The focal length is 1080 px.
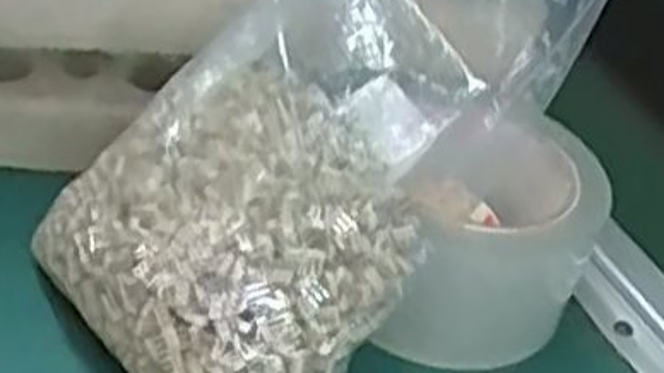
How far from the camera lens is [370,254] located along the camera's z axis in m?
0.365

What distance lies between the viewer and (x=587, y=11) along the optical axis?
32.7 centimetres

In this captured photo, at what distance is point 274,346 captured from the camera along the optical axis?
1.125 feet

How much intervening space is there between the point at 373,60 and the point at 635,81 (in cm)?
25.3

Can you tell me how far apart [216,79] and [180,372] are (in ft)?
0.330

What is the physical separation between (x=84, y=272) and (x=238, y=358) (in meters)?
0.074

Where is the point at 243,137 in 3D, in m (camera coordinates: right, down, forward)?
(-0.030, -0.017, 0.369)

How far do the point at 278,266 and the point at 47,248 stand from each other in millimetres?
104

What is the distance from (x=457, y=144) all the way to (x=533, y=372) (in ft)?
0.392

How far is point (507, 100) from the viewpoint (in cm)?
34.0

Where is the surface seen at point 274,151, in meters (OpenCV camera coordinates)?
(-0.020, -0.012, 0.372)

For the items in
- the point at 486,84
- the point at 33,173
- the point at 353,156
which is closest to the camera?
the point at 486,84

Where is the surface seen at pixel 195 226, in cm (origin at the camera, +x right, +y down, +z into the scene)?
(-4.3, 1.3, 34.1)

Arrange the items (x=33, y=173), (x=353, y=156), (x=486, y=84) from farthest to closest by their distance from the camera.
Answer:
(x=33, y=173) → (x=353, y=156) → (x=486, y=84)

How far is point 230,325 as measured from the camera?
34.2 centimetres

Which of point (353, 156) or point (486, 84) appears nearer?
point (486, 84)

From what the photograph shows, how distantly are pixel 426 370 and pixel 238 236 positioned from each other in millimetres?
106

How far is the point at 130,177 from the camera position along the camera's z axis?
363 mm

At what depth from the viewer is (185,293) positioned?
1.126 feet

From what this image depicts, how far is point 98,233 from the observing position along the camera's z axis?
1.209 ft

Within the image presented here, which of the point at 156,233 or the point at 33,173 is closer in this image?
the point at 156,233

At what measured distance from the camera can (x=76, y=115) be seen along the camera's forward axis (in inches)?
18.02

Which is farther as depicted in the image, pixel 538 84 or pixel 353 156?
pixel 353 156
